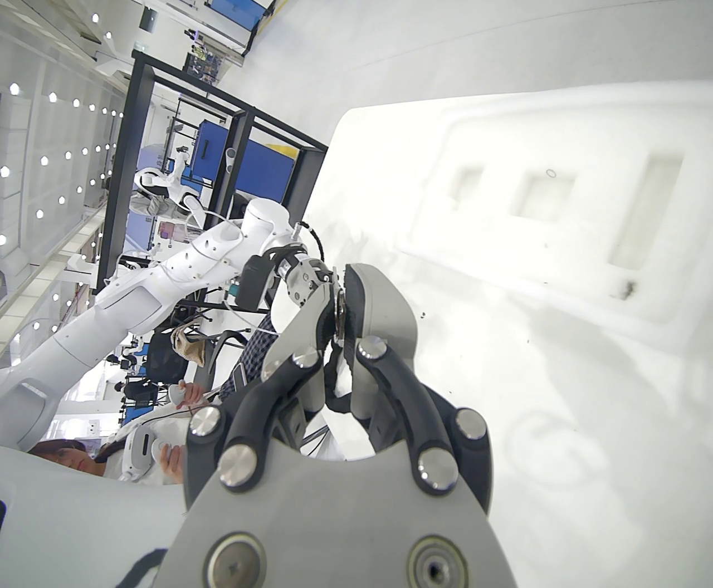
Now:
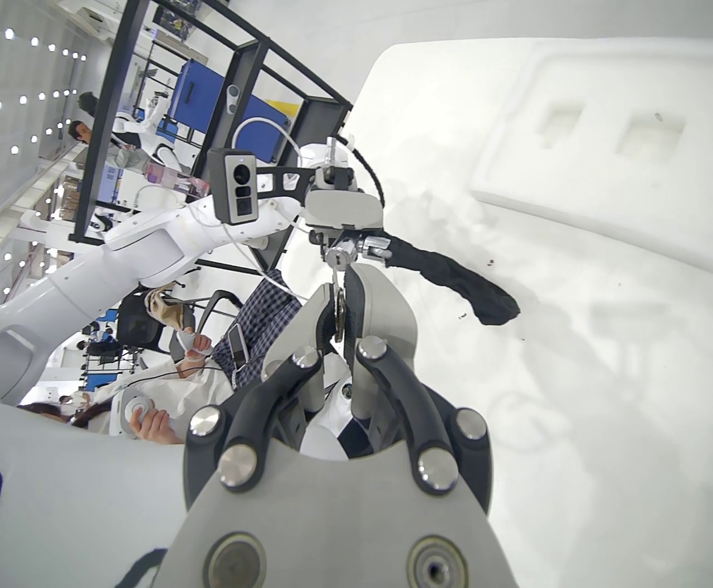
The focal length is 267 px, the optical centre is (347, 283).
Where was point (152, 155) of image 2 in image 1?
[179, 203]
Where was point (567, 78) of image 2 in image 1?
[471, 142]
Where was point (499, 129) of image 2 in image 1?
[419, 192]
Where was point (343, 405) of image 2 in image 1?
[338, 442]
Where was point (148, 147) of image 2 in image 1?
[175, 196]
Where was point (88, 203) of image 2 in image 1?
[108, 257]
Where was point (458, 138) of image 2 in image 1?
[398, 196]
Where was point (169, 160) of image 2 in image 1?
[194, 206]
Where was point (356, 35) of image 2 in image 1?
[351, 81]
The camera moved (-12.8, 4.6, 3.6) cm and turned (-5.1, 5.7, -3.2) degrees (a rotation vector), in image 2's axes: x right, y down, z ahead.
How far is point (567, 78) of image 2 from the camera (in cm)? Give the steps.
In image 1: (471, 142)
Lens distortion: too large to triangulate
Depth by eye ≈ 28.3 cm
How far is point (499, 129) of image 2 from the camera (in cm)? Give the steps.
In image 1: (419, 192)
Lens distortion: too large to triangulate
Depth by eye ≈ 33.3 cm
